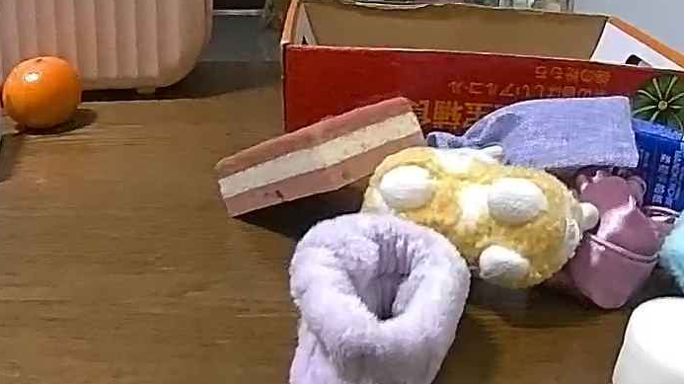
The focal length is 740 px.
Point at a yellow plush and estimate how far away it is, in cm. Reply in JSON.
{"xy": [472, 198], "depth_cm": 32.3}
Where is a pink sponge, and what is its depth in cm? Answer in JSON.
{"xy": [325, 161], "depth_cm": 34.8}
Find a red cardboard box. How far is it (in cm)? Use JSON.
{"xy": [483, 76], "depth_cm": 51.9}
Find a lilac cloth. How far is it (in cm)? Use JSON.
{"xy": [541, 134], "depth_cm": 41.4}
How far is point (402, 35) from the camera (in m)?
0.72
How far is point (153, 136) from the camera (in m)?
0.53
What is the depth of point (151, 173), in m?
0.47
